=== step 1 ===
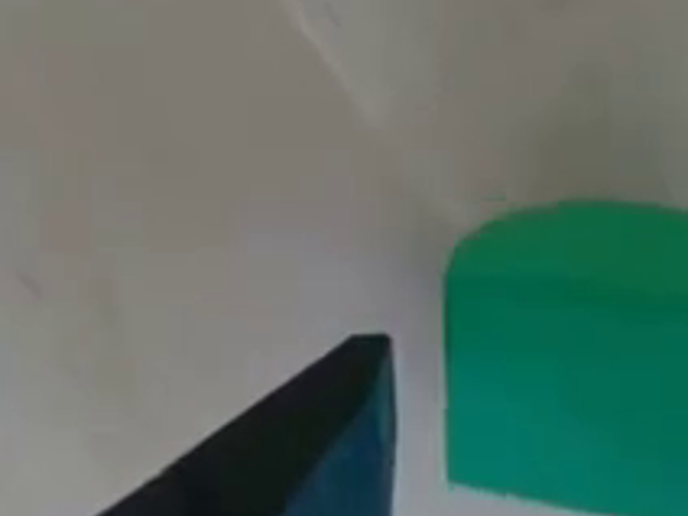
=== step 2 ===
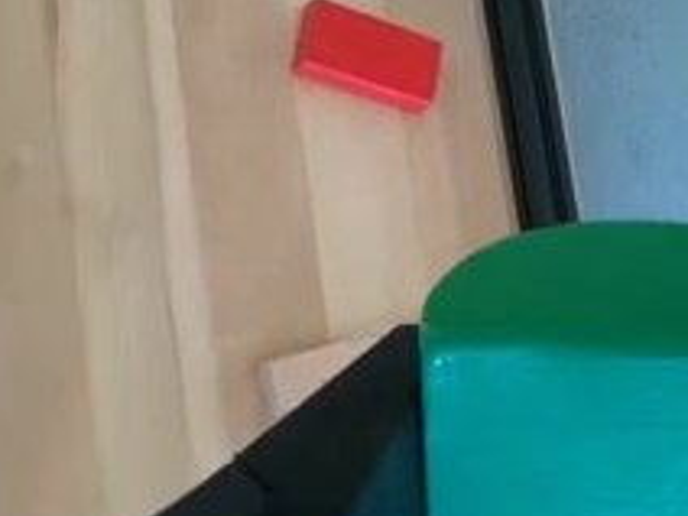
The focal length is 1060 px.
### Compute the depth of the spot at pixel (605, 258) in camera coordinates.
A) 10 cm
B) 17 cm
A

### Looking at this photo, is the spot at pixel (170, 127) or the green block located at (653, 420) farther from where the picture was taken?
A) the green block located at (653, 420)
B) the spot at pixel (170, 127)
B

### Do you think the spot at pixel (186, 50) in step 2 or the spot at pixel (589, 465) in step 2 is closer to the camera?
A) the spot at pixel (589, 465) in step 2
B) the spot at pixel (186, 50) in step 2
A

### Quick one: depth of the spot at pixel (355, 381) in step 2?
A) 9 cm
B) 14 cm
A

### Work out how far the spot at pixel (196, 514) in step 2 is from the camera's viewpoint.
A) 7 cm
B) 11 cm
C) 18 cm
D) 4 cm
A

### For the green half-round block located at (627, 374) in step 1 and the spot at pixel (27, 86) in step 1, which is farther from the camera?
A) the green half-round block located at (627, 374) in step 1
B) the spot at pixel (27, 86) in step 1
B

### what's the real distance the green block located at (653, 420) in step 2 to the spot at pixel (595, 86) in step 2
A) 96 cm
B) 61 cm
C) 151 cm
C

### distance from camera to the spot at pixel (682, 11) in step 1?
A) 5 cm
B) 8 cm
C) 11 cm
C

